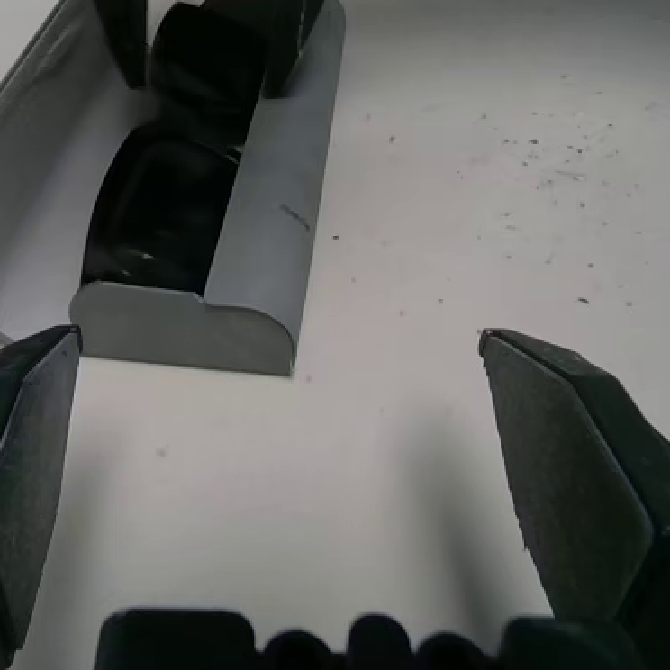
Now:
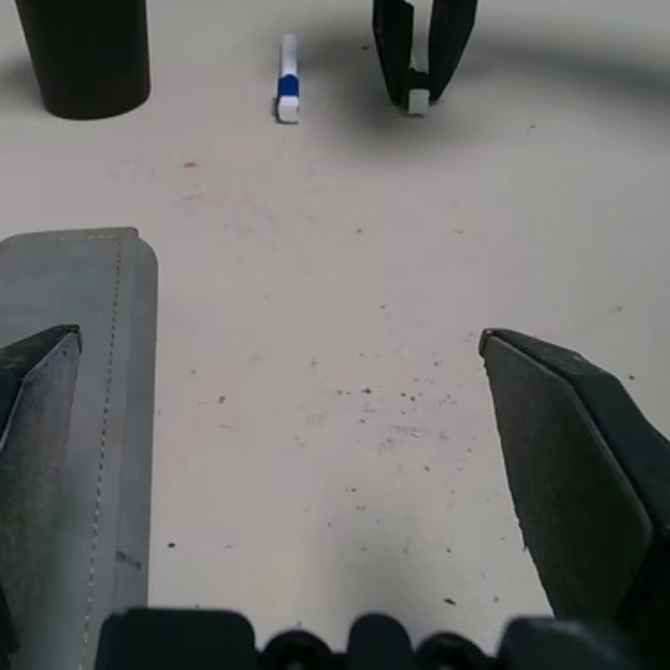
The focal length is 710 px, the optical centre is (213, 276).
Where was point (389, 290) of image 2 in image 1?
[575, 64]
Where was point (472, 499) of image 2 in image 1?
[624, 233]
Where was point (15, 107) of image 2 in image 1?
out of view
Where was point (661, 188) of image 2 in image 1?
out of view
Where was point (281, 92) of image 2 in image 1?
out of view
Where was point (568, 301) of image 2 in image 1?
out of view
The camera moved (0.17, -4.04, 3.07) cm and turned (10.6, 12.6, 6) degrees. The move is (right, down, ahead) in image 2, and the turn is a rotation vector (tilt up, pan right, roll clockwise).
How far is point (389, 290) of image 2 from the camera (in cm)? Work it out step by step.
Match in image 1: (575, 64)
Lens distortion: small
Corrected for the turn = (575, 64) rotated by (-10.6, -12.6, -6) degrees = (371, 187)
Shift in y = 187 - 290 = -103 px
Pixels from centre = 187 - 276 = -89 px
Depth = (focal length × move down - pixels from centre × move ahead) / shift = (710 × (-4.04) - (-89) × 3.07) / (-103) = (-2868.4 - (-273.23)) / (-103) = -2595.17 / (-103) = 25.2 cm
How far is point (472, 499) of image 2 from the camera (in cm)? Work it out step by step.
Match in image 1: (624, 233)
Lens distortion: small
Corrected for the turn = (624, 233) rotated by (-10.6, -12.6, -6) degrees = (437, 332)
Shift in y = 332 - 499 = -167 px
Pixels from centre = 332 - 276 = 56 px
Depth = (focal length × move down - pixels from centre × move ahead) / shift = (710 × (-4.04) - 56 × 3.07) / (-167) = (-2868.4 - 171.92) / (-167) = -3040.32 / (-167) = 18.2 cm
